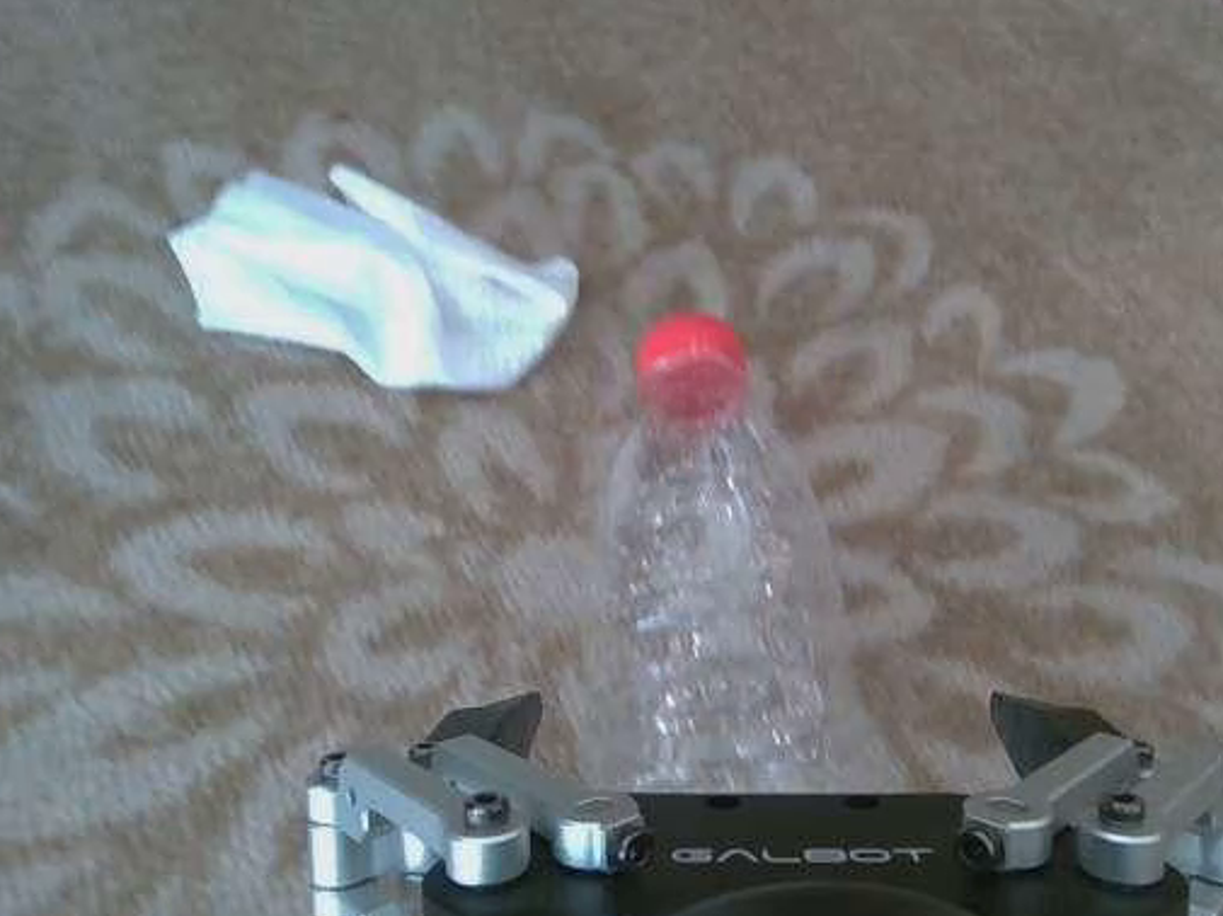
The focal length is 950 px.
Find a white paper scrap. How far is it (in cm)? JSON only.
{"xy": [374, 296], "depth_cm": 28.3}
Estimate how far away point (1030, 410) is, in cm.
34.0
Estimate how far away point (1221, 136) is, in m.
0.483
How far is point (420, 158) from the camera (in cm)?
35.4
